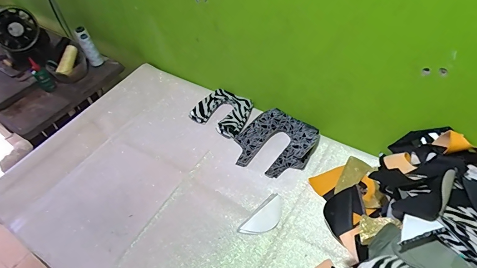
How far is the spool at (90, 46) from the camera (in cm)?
108.2
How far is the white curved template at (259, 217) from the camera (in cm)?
67.9
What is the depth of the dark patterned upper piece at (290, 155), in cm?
79.5
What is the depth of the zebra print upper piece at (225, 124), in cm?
88.4
